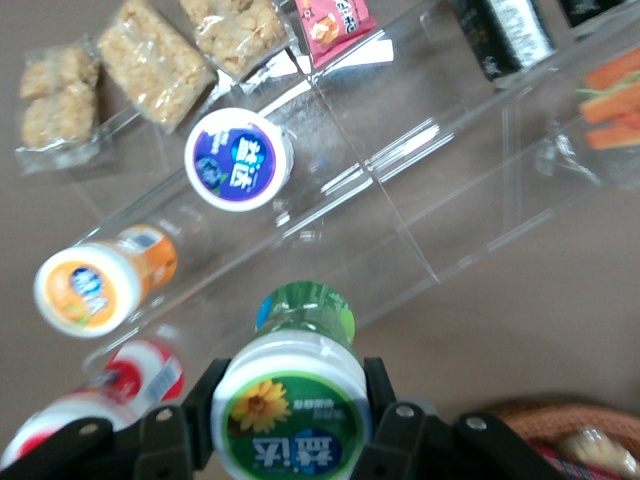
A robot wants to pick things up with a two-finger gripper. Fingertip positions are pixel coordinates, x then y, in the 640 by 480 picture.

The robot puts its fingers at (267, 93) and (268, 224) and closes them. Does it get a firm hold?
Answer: Yes

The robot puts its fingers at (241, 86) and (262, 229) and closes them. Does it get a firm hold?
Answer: Yes

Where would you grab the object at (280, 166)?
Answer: [[243, 95], [251, 221]]

